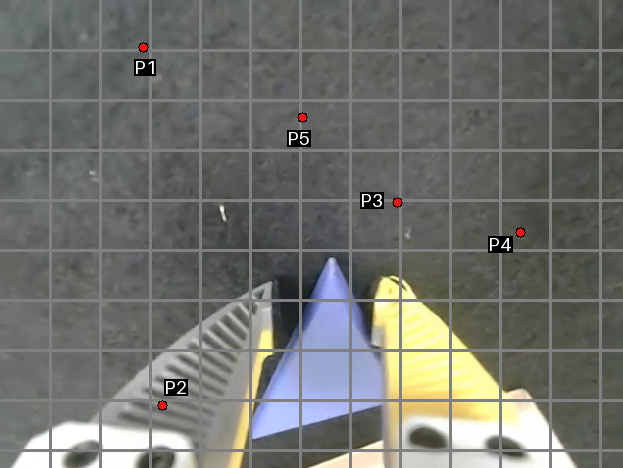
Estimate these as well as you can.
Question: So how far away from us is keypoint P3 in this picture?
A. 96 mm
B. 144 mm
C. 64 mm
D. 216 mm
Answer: A

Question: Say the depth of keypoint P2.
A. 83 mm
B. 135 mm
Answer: A

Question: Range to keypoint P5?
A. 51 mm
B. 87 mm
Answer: B

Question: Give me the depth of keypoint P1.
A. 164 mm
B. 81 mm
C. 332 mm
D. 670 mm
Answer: B

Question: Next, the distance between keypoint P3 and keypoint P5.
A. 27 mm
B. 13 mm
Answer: A

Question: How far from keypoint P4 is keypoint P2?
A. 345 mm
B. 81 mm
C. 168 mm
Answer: B

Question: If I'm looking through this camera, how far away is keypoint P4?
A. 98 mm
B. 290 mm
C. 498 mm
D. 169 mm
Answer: A

